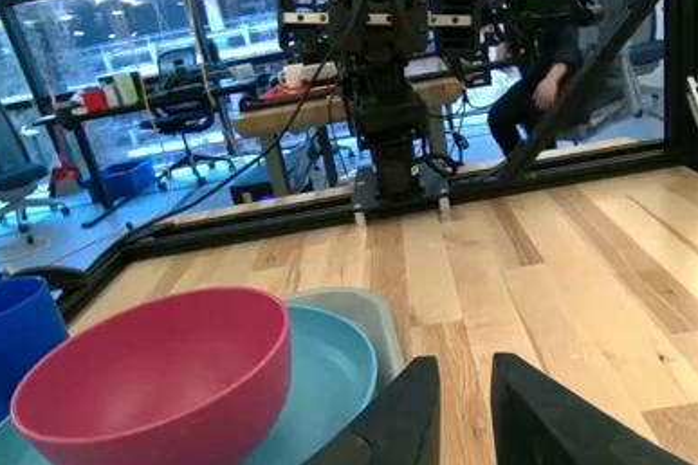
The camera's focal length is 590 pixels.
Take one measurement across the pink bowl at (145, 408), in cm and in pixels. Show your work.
Actual span ≈ 14.5 cm
Opposite edges: (18, 387), (287, 387)
Span in the image = 287 − 18 = 269 px
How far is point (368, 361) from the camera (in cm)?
38.7
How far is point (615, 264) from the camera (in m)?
0.532
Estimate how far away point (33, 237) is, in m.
4.159
